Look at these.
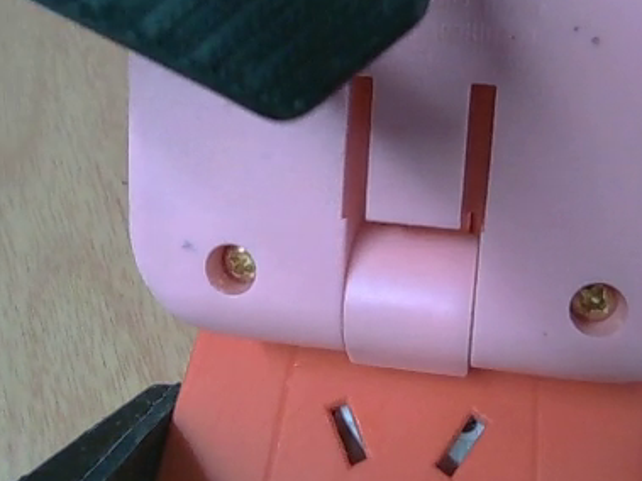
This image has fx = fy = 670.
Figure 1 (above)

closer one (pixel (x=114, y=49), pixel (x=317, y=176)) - pixel (x=317, y=176)
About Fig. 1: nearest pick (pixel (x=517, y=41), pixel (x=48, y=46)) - pixel (x=517, y=41)
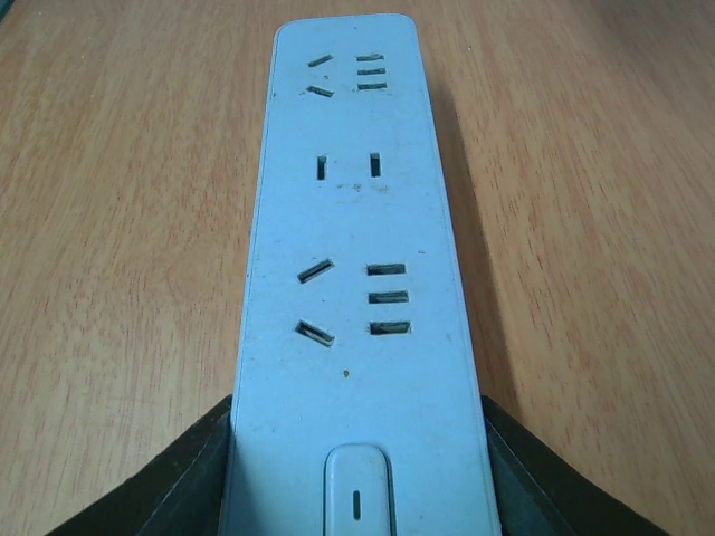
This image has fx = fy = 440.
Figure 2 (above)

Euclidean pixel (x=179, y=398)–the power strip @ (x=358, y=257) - 58 millimeters
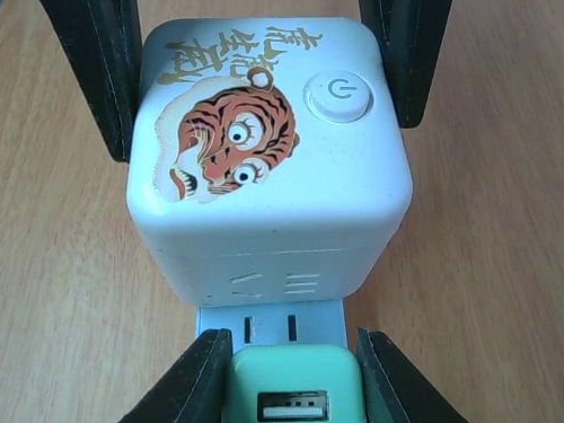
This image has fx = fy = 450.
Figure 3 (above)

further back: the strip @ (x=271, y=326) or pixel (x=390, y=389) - the strip @ (x=271, y=326)
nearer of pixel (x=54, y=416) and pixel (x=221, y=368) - pixel (x=221, y=368)
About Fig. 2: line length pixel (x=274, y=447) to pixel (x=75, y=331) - 79 millimeters
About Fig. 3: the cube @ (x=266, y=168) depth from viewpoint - 84 millimeters
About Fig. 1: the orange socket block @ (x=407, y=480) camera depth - 76 millimeters
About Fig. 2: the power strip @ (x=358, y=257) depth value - 89 millimeters
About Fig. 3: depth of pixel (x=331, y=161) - 86 millimeters
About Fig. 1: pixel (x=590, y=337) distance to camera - 67 millimeters
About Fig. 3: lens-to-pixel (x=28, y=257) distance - 174 millimeters
